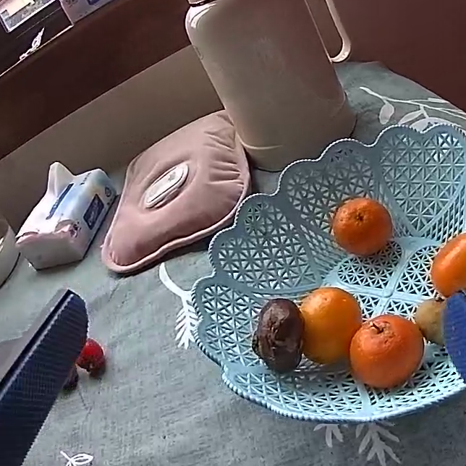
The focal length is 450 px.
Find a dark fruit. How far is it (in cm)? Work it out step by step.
Pixel: (278, 336)
Edges: (253, 334), (303, 337)
Size in pixels = √((303 − 253)² + (337 − 334)²) = 50 px
True size ≈ 2.6 cm
Distance = focal length × true size ÷ size in pixels = 450 × 2.6 ÷ 50 = 23.4 cm
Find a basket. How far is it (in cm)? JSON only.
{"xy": [411, 159], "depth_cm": 30.7}
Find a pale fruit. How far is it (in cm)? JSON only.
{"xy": [430, 318], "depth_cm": 20.9}
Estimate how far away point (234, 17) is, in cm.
38.2
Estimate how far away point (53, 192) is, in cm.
53.5
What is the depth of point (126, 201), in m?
0.48
